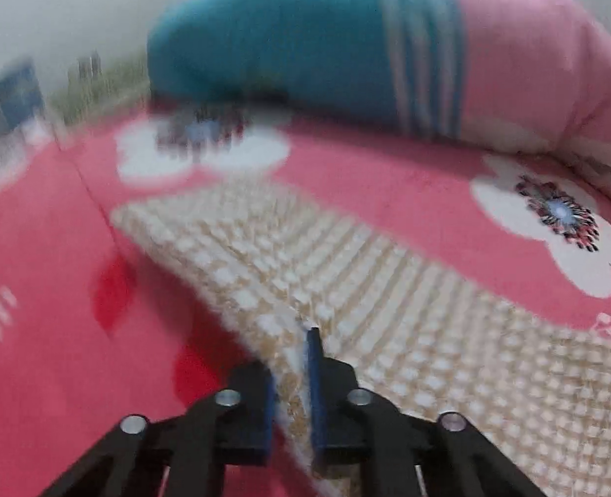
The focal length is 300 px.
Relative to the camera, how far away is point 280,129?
1.088 feet

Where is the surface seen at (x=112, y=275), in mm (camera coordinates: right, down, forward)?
(-128, 17, 172)

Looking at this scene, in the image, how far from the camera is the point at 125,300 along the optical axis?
0.16 metres

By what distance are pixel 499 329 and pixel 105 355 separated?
222 mm

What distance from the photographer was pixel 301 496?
0.09 m

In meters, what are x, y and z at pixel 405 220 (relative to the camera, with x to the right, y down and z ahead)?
(0.075, -0.021, 0.217)

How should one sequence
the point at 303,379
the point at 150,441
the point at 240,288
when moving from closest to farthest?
the point at 150,441 → the point at 303,379 → the point at 240,288

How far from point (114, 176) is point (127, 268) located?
0.515 ft

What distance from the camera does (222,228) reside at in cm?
17.6

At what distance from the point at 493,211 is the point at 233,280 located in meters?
0.23

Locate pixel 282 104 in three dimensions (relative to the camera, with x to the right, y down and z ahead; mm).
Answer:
(-28, -185, 358)

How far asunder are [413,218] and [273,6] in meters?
0.25

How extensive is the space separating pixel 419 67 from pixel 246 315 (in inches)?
10.33

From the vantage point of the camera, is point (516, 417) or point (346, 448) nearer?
point (346, 448)

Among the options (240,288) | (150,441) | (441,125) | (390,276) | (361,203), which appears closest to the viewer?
(150,441)

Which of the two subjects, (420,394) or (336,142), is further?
(336,142)

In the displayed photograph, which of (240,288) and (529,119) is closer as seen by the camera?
(240,288)

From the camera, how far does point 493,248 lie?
19.7 centimetres

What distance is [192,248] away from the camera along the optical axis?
5.87 inches

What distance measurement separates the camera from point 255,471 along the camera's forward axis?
0.10m

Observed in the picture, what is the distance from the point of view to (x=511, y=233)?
21.2cm

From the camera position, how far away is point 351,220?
21.1cm

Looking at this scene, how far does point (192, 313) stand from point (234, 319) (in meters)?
0.05
